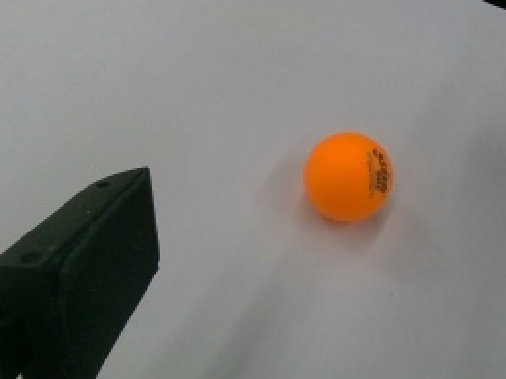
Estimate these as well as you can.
[request] How wide does the hand have to open to take the orange ball @ column 350, row 176, in mm?
[reply] ~38 millimeters
[request] Need depth of the orange ball @ column 350, row 176 from the camera. [mm]
[reply] ~176 millimeters
